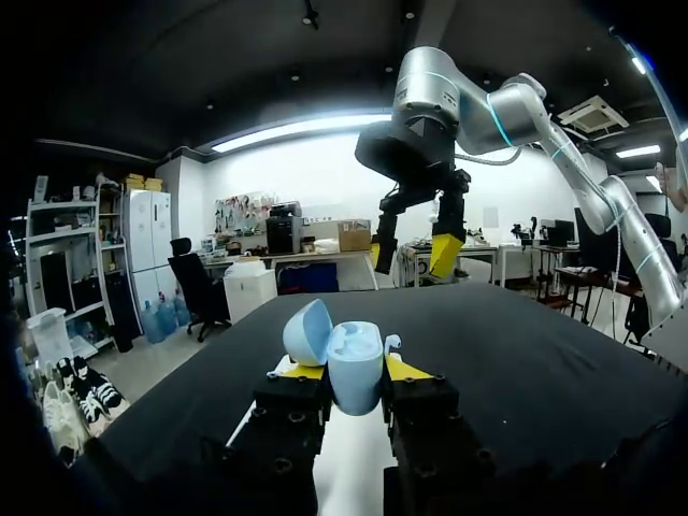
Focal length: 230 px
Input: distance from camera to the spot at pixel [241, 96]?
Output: Around 2.25 metres
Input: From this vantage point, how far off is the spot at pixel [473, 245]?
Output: Around 2.27 metres
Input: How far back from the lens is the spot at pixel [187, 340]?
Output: Around 1.89 metres
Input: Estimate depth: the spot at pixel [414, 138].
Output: Around 0.20 metres
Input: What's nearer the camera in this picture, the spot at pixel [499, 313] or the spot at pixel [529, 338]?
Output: The spot at pixel [529, 338]
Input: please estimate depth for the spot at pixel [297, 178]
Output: Around 3.00 metres
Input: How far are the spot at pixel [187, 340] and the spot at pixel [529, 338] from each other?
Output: Around 2.79 metres
